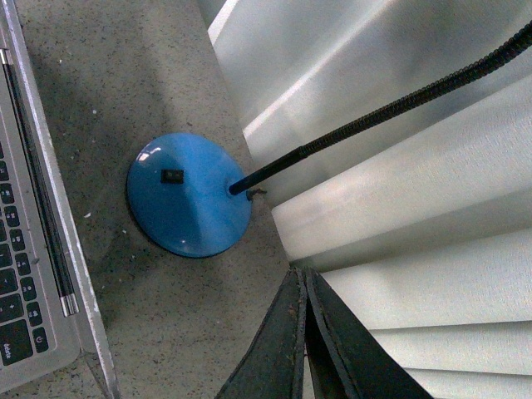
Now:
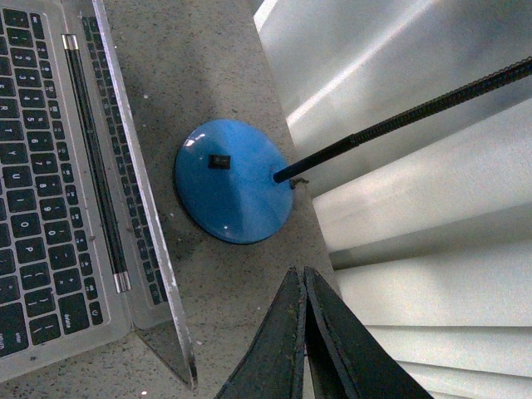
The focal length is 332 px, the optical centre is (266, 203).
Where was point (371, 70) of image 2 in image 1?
[319, 83]
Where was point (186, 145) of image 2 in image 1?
[139, 159]
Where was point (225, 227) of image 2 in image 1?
[183, 241]
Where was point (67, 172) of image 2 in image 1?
[7, 193]
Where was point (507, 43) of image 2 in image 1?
[438, 59]
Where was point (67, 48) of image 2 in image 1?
[6, 63]
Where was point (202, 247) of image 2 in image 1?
[157, 263]
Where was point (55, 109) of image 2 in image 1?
out of view
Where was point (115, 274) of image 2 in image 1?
[62, 297]
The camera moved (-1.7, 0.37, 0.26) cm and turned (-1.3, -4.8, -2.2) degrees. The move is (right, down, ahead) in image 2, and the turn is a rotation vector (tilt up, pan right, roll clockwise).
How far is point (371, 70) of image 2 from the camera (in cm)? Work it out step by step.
Same point in image 1: (319, 83)
Lens distortion: small
Corrected for the turn = (319, 83) rotated by (1.3, 4.8, 2.2) degrees = (353, 75)
Disparity in x = 353 - 371 = -18 px
Pixels from centre = 353 - 266 = 87 px
Depth = (focal length * move right - pixels from centre * move ahead) / disparity = (332 * (-1.7) - 87 * 0.26) / (-18) = (-564.4 - 22.62) / (-18) = -587.02 / (-18) = 32.6 cm
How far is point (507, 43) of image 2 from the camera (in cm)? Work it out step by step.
Same point in image 1: (438, 59)
Lens distortion: small
Corrected for the turn = (438, 59) rotated by (1.3, 4.8, 2.2) degrees = (483, 50)
Disparity in x = 483 - 507 = -24 px
Pixels from centre = 483 - 266 = 217 px
Depth = (focal length * move right - pixels from centre * move ahead) / disparity = (332 * (-1.7) - 217 * 0.26) / (-24) = (-564.4 - 56.42) / (-24) = -620.82 / (-24) = 25.9 cm
